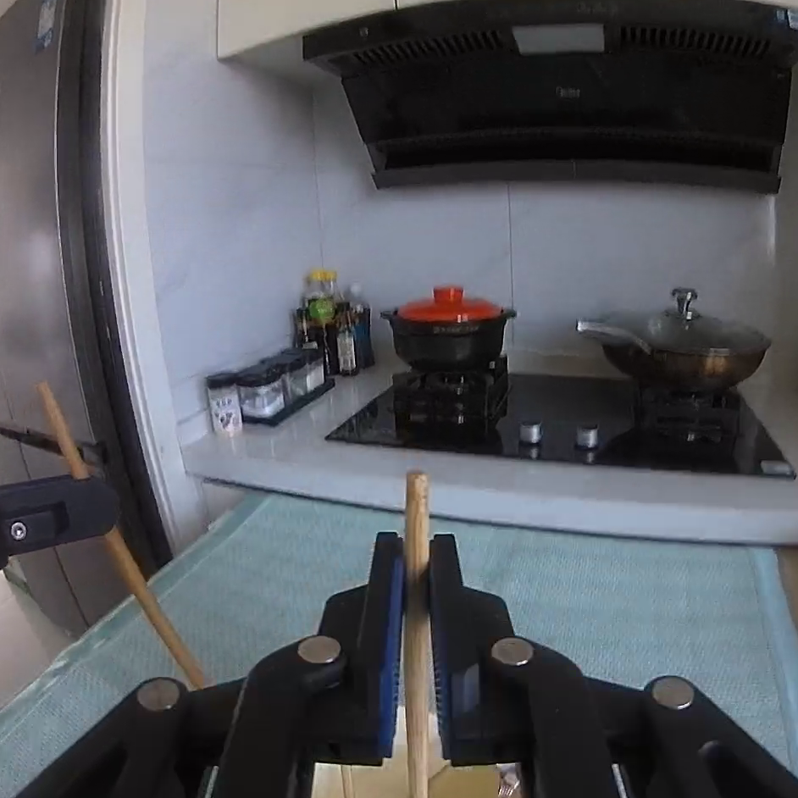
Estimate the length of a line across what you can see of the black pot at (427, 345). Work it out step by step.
Real span ≈ 19.8 cm
Edge pixels: (394, 341), (503, 340)
Apparent span = √((503 - 394)² + (341 - 340)²) = 109 px
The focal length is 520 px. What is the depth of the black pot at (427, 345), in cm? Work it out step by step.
Depth = focal length × real span / apparent span = 520 × 19.8 / 109 = 94.5 cm
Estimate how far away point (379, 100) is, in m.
0.914
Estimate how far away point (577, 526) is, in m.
0.641
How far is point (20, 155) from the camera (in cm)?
73.4
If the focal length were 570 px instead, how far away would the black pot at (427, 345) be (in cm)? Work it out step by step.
Depth = focal length × real span / apparent span = 570 × 19.8 / 109 = 103.5 cm
